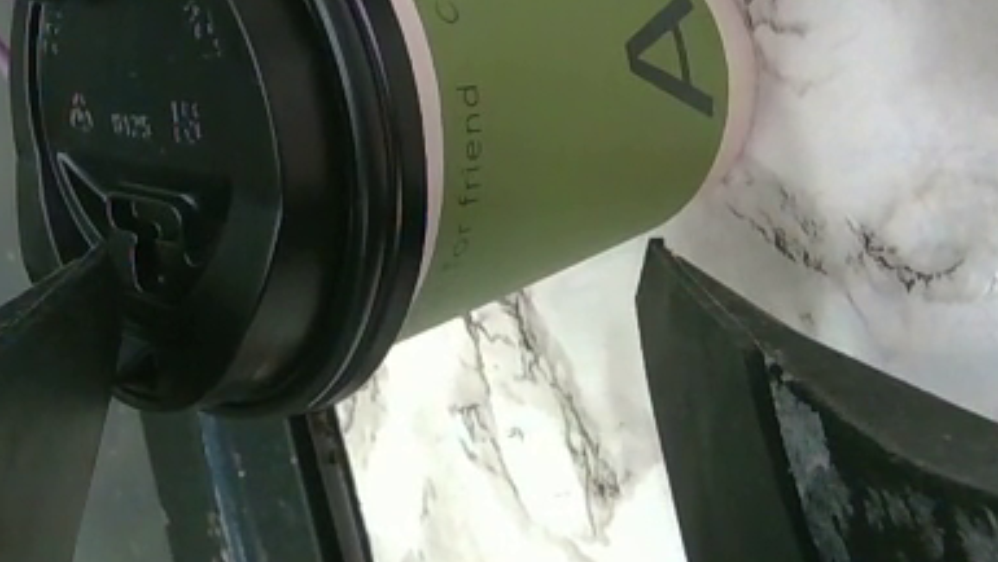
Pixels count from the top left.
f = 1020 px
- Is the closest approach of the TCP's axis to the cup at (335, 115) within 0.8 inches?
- No.
